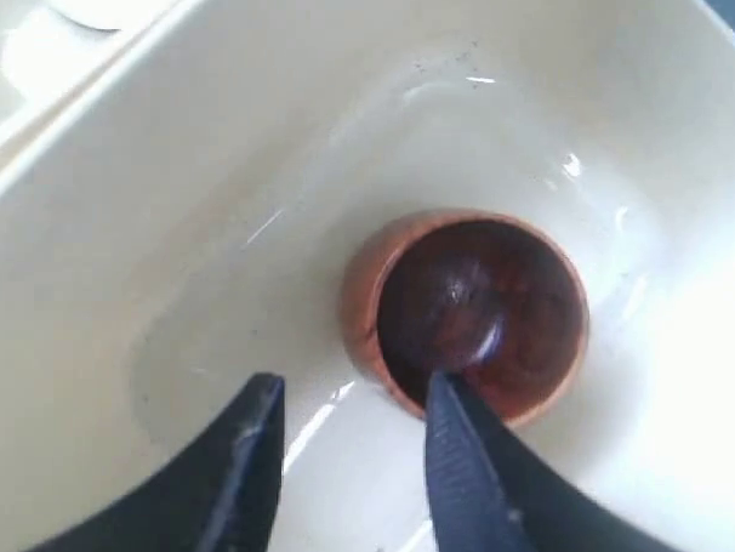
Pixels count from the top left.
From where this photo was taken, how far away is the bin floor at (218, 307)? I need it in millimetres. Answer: 232 mm.
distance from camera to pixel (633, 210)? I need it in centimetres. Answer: 23.8 cm.
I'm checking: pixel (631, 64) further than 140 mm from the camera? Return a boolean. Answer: True
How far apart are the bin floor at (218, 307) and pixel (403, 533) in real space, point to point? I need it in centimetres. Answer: 11.5 cm.
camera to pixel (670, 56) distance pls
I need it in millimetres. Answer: 183 mm.
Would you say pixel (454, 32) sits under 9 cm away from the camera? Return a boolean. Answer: False
